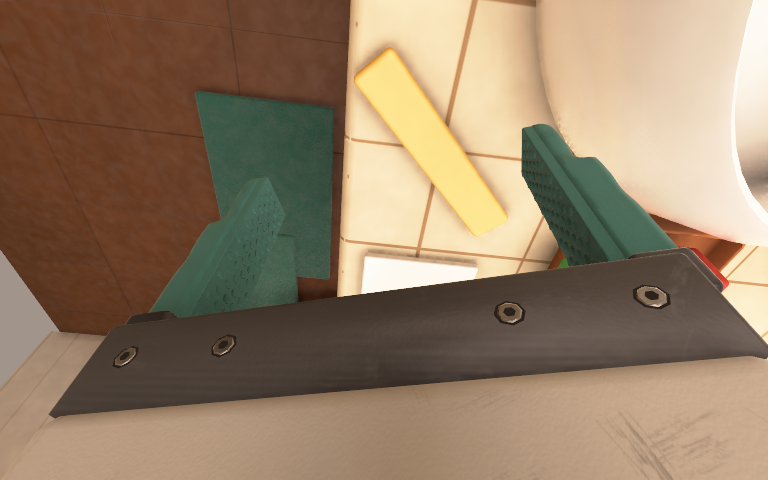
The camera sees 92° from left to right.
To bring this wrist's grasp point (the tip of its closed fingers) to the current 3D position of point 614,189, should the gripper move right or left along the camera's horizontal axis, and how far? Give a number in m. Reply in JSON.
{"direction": "right", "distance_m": 0.057}

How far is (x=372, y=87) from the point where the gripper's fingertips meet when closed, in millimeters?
170

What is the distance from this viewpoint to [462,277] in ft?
1.390

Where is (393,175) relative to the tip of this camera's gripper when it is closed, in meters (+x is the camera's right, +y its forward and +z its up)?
(0.006, 0.206, 0.036)

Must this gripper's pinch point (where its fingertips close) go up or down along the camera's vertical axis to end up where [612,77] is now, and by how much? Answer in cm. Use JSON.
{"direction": "up", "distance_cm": 6.6}

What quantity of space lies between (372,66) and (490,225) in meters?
0.189

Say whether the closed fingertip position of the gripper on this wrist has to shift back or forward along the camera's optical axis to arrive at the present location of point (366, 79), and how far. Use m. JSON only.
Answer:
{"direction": "forward", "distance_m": 0.137}

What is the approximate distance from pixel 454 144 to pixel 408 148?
40 millimetres

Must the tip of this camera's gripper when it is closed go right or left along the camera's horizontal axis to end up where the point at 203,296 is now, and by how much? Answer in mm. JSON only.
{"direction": "left", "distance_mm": 54}

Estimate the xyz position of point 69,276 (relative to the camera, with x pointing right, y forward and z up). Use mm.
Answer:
(-1514, 1773, -176)

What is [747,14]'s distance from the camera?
0.473 feet

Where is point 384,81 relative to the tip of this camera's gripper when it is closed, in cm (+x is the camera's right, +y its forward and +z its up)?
(-0.3, 13.8, 9.7)

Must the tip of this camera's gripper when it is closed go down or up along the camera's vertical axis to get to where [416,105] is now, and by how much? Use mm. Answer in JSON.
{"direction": "up", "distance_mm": 83}

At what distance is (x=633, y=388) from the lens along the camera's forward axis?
0.045m

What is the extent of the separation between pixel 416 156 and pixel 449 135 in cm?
3.3

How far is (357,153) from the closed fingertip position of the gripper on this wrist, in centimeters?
20.2

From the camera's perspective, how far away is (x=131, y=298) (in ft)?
6.106

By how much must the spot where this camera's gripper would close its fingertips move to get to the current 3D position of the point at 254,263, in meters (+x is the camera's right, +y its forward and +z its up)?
(-0.050, -0.019, -0.035)

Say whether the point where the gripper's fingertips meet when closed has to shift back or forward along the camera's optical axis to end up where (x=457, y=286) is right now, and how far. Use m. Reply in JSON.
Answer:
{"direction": "back", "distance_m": 0.085}

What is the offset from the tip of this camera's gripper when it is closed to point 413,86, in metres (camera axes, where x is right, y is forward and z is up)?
(0.020, 0.140, 0.095)
